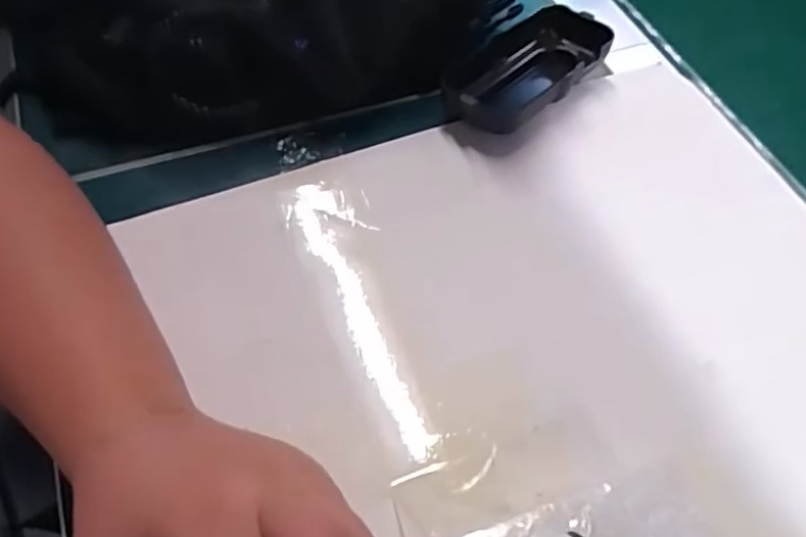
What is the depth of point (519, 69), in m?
0.363
